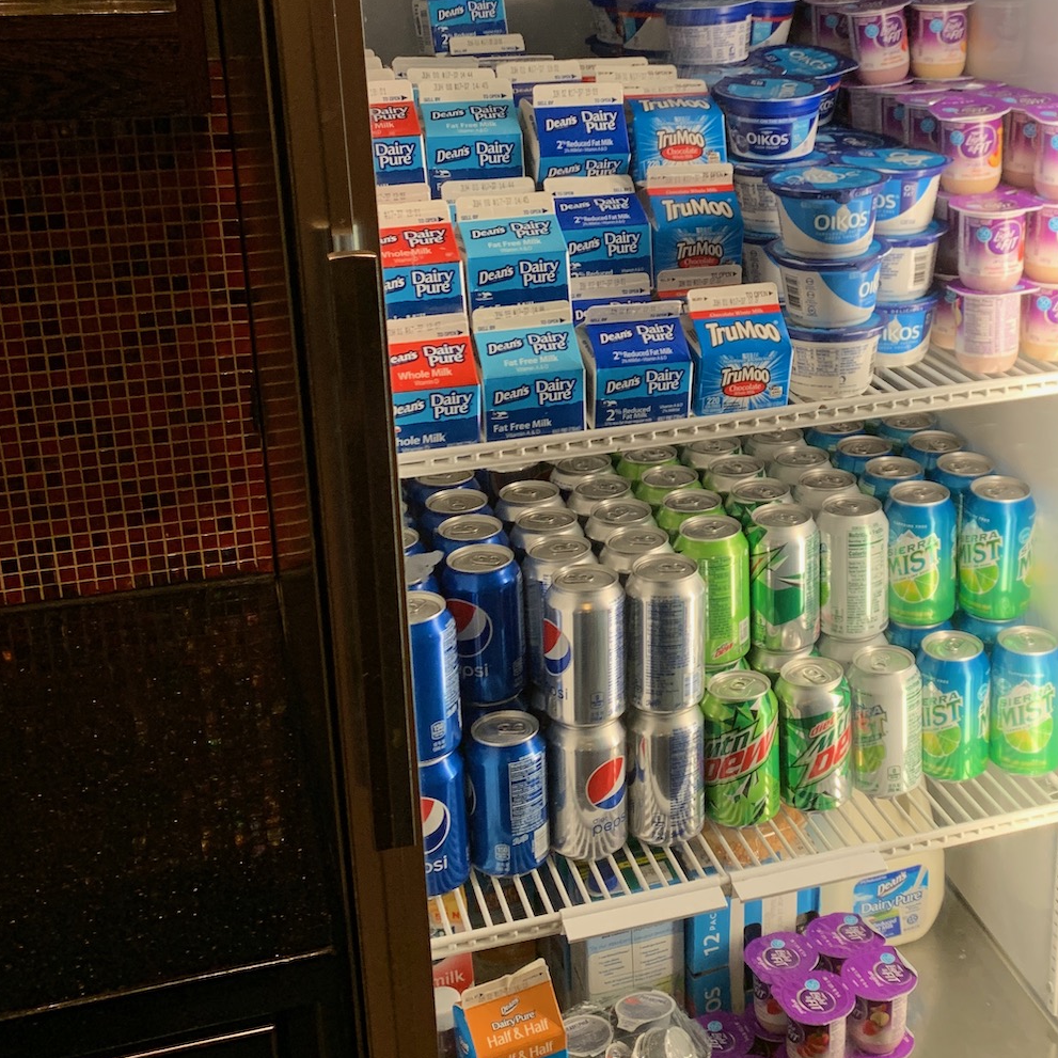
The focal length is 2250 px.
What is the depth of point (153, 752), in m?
1.485
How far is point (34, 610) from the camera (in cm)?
168.5
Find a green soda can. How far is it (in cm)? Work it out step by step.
Position in the image: (739, 748)
Endpoints: (737, 669), (743, 823)
Apparent size = √((743 − 737)² + (823 − 669)²) = 154 px
Real size ≈ 11.8 cm
Depth = focal length × real size ÷ apparent size = 2250 × 11.8 ÷ 154 = 172.4 cm
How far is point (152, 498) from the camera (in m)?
1.704
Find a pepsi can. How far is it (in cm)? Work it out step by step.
Position in the image: (506, 793)
Endpoints: (504, 708), (510, 877)
Apparent size = √((510 − 504)² + (877 − 708)²) = 169 px
Real size ≈ 12.3 cm
Depth = focal length × real size ÷ apparent size = 2250 × 12.3 ÷ 169 = 163.8 cm
